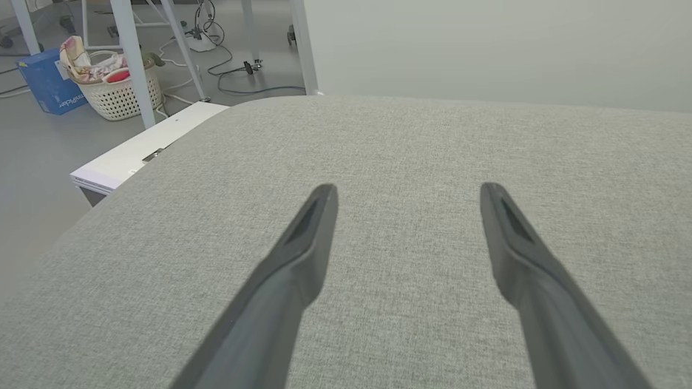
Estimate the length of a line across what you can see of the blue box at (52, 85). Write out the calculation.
True size ≈ 21.1 cm
Edges: (36, 54), (67, 112)
Size in pixels = sqrt((67 - 36)^2 + (112 - 54)^2) = 66 px
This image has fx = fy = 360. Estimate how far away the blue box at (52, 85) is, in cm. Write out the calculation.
Distance from the camera = focal length * true size / size in pixels = 360 * 21.1 / 66 = 115.1 cm
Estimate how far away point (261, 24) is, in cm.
215.2
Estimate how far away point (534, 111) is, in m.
0.400
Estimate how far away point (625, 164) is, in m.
0.297
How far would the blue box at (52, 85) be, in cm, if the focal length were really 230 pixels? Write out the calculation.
Distance from the camera = focal length * true size / size in pixels = 230 * 21.1 / 66 = 73.5 cm
